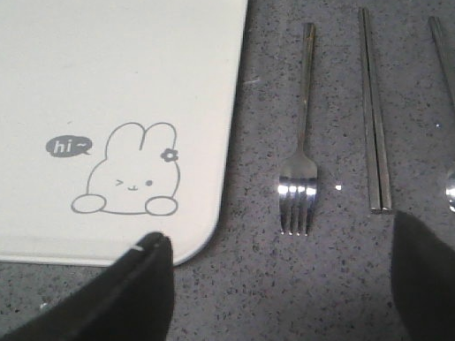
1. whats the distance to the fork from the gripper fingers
0.167 m.
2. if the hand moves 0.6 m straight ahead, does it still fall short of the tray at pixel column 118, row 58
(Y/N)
N.
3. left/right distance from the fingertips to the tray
0.130 m to the left.
